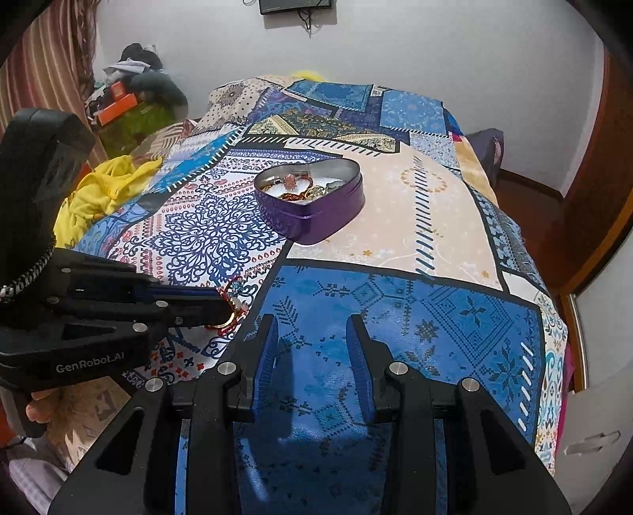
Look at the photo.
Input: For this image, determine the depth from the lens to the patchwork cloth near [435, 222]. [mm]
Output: Around 187 millimetres.
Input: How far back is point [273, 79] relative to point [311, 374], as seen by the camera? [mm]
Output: Around 512 millimetres.
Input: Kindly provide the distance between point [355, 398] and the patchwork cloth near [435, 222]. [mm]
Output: Around 155 millimetres.
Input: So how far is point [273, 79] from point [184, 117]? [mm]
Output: Around 1284 millimetres.
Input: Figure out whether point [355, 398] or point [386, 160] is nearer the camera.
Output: Point [355, 398].
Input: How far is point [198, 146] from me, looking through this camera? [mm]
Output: Around 536 millimetres.
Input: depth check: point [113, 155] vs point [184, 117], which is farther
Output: Point [184, 117].
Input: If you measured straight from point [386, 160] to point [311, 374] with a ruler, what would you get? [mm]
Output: Around 265 millimetres.
